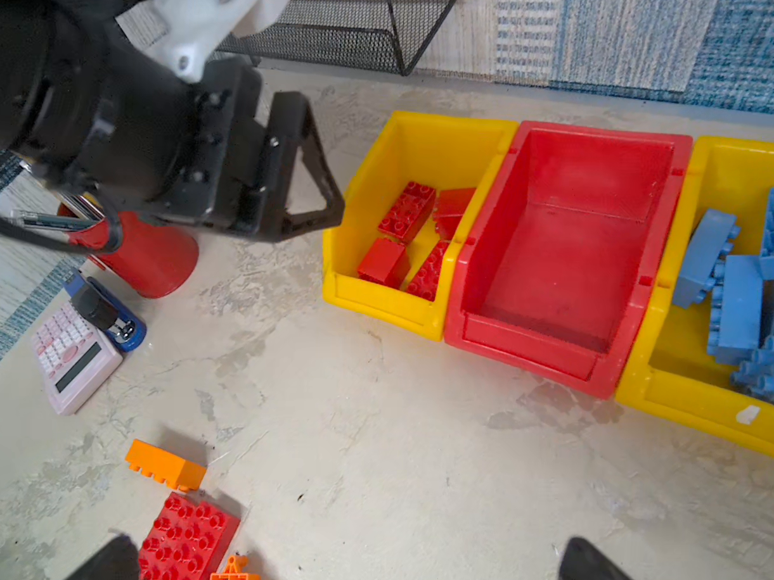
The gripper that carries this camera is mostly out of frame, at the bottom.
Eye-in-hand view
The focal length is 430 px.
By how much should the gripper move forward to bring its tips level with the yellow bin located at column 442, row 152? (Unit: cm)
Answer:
38
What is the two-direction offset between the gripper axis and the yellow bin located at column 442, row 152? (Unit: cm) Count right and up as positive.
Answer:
+9, +5
